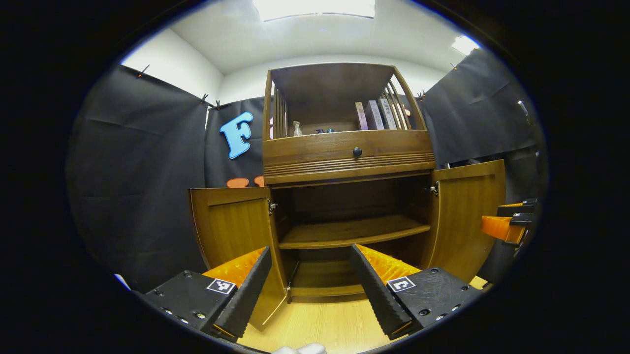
Q1. Tell me whether the small bottle at pixel (297, 129) is closer to the camera than the round dark knob at pixel (357, 152). True or false?
A1. False.

Q2. Tell me whether the spot at (413, 177) is closer to the camera than the spot at (399, 165). True or false?
A2. False.

Q3. Tell me whether the spot at (408, 190) is closer to the camera than the spot at (348, 293). True or false?
A3. False.

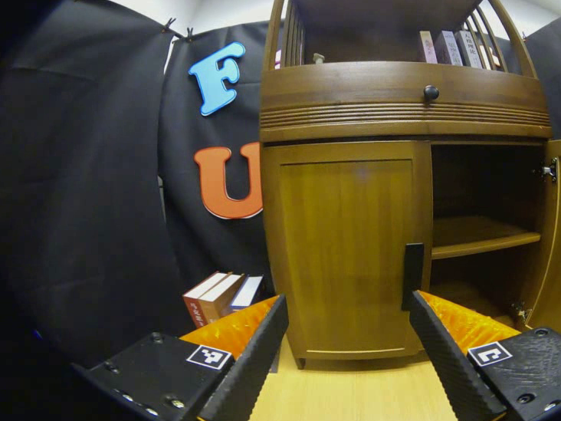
Q4. Tell me whether the spot at (408, 358) is closer to the camera than the cabinet at pixel (401, 110). True or false?
A4. False.

Q5. Tell me whether the spot at (336, 323) is closer to the camera than the spot at (167, 125). True or false?
A5. True.

Q6. Tell me whether the spot at (513, 59) is closer to the camera than the spot at (393, 234). True or false?
A6. False.

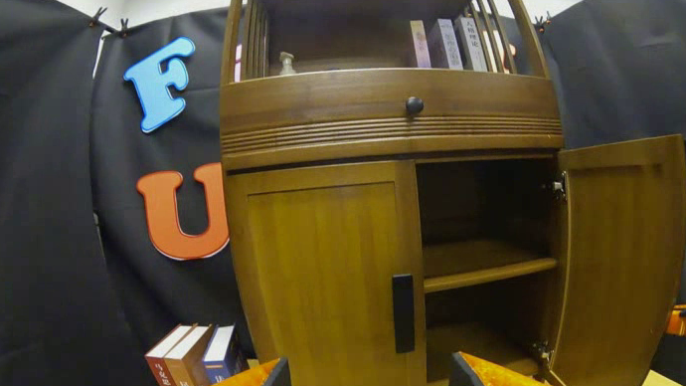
Q7. Tell me whether the cabinet at pixel (389, 128) is closer to the camera than the inner shelf at pixel (488, 262). True or false?
A7. True.

Q8. Tell me whether the spot at (598, 131) is closer to the camera than the spot at (447, 129). True or false?
A8. False.

Q9. Tell me whether the spot at (495, 351) is closer to the camera than the spot at (317, 330). True or false?
A9. False.

